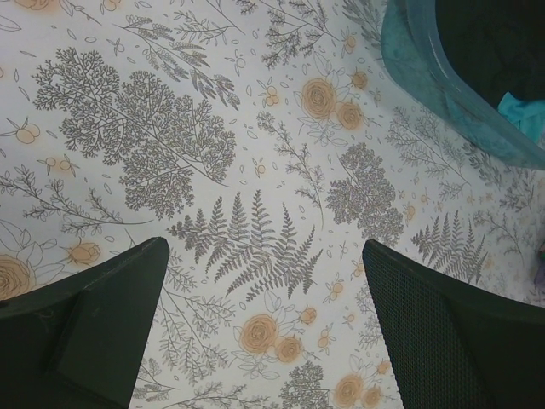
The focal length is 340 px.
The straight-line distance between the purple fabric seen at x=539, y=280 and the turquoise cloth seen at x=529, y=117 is 0.271 meters.
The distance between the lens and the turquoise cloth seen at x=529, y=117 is 0.453 meters.
